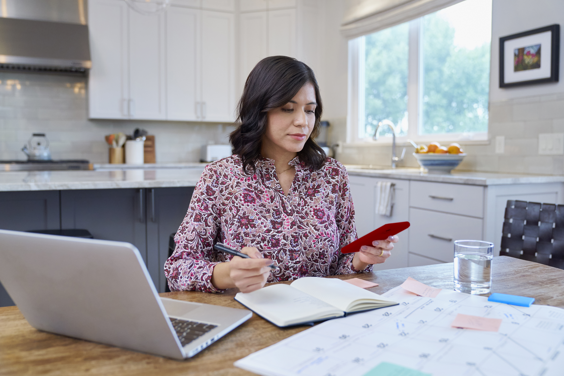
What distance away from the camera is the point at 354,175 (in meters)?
3.39

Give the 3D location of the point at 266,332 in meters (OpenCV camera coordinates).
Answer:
(-0.03, 0.24, 0.75)

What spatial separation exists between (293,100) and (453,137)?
7.93 ft

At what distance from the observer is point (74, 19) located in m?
4.20

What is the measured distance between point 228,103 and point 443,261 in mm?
2890

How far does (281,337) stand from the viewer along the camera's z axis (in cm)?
73

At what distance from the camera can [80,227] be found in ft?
7.39

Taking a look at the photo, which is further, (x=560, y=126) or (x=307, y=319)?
(x=560, y=126)

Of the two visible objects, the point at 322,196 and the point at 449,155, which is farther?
the point at 449,155

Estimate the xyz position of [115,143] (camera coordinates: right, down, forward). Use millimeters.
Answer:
(-1637, -441, 4344)

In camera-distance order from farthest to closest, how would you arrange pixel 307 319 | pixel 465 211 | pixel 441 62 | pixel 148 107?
pixel 148 107 → pixel 441 62 → pixel 465 211 → pixel 307 319

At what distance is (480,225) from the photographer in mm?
2277

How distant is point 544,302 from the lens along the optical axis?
91 cm

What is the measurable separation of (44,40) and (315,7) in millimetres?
2602

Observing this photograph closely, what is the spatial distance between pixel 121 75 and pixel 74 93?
0.58 m

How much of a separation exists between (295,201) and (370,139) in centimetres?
314

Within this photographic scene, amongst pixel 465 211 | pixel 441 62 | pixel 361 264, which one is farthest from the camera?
pixel 441 62

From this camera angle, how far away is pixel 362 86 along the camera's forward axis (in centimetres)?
446

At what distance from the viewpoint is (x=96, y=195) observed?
2.27 meters

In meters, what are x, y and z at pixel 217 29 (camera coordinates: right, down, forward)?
(-0.66, -1.62, 4.55)

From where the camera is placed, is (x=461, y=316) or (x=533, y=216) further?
(x=533, y=216)

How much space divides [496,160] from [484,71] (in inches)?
25.2

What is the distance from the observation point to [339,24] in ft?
14.6
